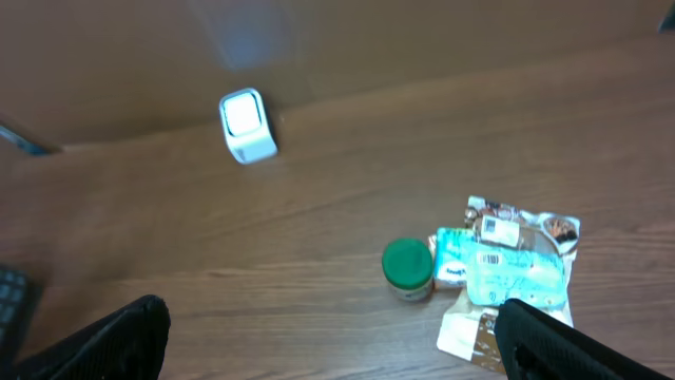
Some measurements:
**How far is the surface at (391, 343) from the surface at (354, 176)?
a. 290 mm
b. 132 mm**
a

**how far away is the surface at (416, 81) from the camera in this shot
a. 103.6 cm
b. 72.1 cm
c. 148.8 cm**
b

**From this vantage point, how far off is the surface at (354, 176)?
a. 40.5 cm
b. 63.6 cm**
b

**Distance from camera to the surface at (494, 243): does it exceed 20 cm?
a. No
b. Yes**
b

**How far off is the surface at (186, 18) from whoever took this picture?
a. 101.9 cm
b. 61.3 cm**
b

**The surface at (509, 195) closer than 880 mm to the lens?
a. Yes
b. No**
a

